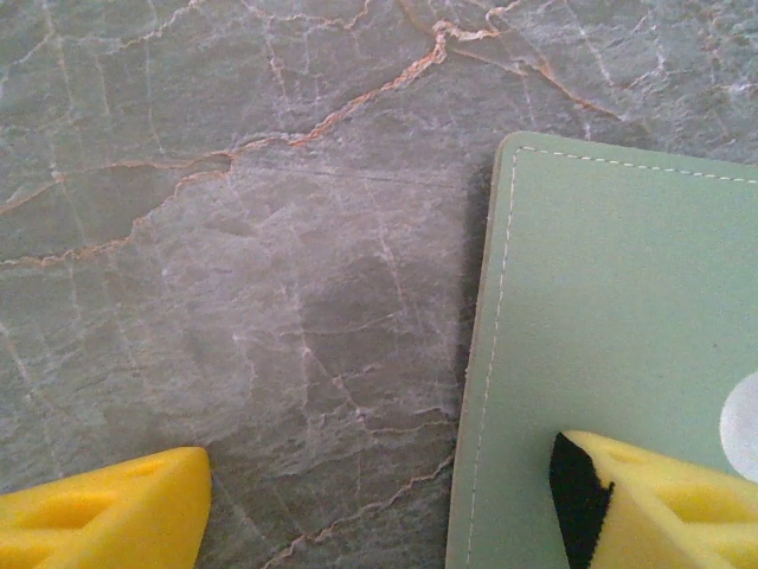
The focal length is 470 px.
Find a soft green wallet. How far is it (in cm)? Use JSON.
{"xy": [617, 331], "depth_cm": 9.6}
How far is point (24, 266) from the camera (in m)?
0.098
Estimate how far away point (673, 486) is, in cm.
7.0
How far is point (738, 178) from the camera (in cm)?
9.9
